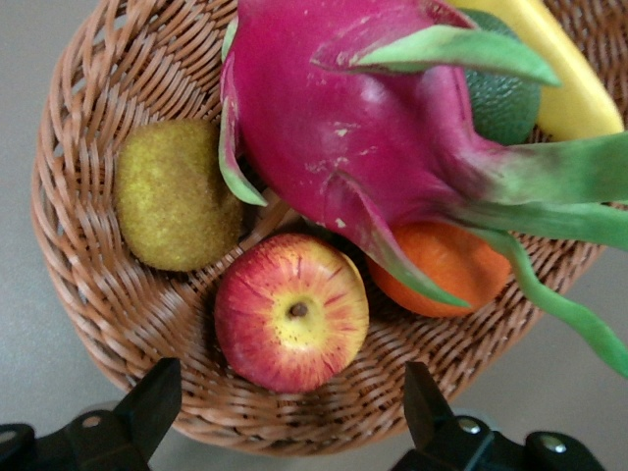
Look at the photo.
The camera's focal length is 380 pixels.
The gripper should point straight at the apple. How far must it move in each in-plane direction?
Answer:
left by 0.1 centimeters, then up by 3.3 centimeters
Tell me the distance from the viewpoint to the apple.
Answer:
16.1 centimeters
